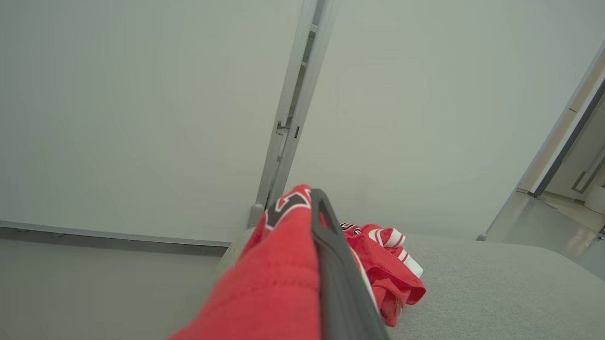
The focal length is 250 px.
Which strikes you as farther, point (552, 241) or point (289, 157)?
point (552, 241)

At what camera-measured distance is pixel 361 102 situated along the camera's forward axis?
0.733 m

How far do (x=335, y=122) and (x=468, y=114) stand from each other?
46.5 centimetres

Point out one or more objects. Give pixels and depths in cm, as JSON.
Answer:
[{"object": "doorway", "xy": [583, 160], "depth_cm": 321.7}]

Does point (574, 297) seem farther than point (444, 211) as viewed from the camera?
No

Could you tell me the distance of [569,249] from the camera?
6.748 feet

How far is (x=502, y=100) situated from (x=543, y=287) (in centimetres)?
59.6

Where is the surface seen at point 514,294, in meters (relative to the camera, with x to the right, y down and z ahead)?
(0.419, 0.248, 0.483)

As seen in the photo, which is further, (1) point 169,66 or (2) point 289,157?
(2) point 289,157

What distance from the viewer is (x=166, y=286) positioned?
0.686 m

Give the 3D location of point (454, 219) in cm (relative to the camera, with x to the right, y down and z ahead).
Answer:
(61.7, 20.1, 102.1)

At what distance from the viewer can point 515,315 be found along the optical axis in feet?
1.396

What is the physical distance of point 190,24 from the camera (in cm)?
56.3

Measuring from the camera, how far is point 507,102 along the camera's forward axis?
84.7 centimetres

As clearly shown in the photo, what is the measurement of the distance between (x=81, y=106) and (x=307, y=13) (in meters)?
0.581

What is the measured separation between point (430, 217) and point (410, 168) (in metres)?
0.259

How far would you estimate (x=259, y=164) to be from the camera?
740 millimetres

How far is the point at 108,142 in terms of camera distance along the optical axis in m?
0.618
